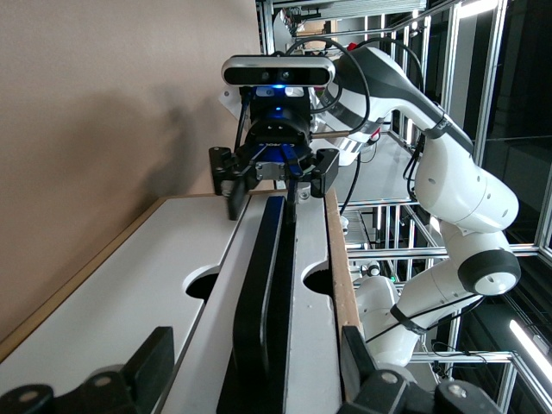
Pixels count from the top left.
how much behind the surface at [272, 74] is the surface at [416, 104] 6.6 inches
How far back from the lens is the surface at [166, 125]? 17.2 inches
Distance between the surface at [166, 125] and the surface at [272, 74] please 6.8 inches
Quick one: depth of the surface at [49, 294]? 9.2 inches
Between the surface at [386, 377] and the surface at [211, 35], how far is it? 27.7 inches
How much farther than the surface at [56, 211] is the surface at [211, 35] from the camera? 16.4 inches
